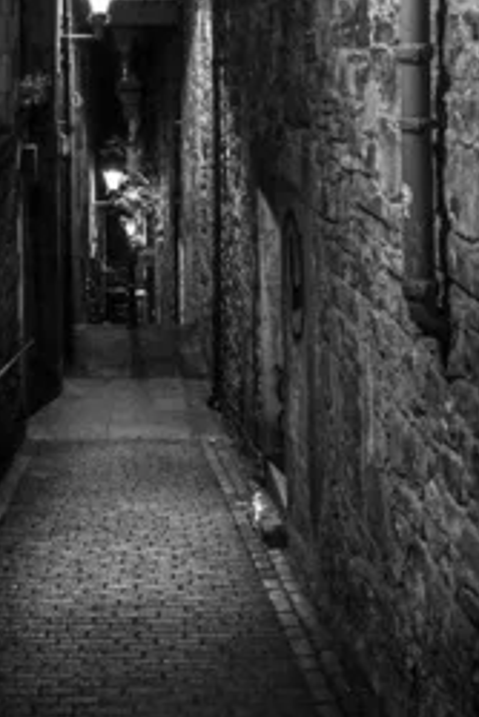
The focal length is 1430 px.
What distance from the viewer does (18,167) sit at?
12.0 meters

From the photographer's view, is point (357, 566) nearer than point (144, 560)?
Yes

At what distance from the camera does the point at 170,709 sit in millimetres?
6425

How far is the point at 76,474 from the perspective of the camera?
11.0m

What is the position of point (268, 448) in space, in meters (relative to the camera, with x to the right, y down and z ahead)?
(0.20, 0.65, 10.55)

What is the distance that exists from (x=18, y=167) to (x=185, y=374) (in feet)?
14.8

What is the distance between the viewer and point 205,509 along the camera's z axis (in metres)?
9.99

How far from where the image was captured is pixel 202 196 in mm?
15583

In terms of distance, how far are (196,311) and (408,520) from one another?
11678mm

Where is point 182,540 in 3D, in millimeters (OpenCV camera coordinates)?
(-365, 1135, 9150)

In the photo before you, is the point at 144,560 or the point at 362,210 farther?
the point at 144,560

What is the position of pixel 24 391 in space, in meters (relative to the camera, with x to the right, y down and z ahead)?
(-1.83, 0.28, 12.19)

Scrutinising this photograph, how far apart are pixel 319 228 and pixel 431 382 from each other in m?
2.51

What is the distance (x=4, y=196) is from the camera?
10.9m

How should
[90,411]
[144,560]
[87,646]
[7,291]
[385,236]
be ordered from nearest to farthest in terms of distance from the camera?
1. [385,236]
2. [87,646]
3. [144,560]
4. [7,291]
5. [90,411]

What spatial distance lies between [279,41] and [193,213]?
323 inches

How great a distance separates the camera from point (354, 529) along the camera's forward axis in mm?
6871

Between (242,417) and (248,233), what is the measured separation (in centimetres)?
157

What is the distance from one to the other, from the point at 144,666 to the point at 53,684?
469mm

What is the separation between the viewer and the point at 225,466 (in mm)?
11384

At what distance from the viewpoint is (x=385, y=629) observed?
6.12 metres

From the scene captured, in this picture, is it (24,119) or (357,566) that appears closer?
(357,566)

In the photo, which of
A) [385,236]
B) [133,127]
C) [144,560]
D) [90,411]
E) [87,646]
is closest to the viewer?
[385,236]
